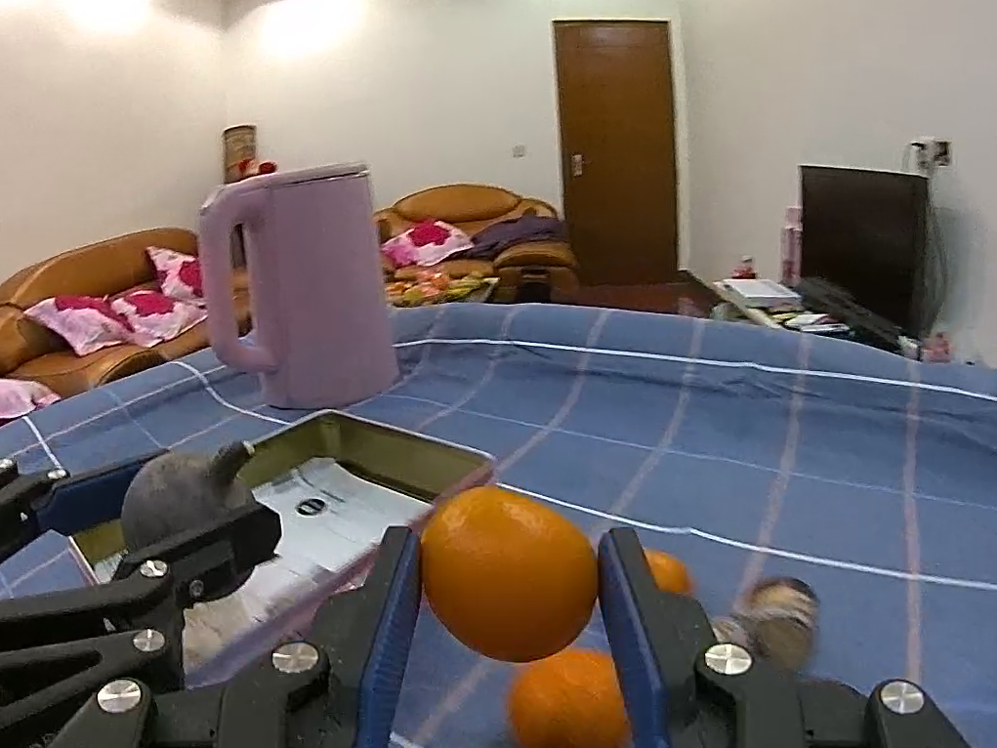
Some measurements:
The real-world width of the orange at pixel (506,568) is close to 36 mm.
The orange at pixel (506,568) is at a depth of 107 mm.
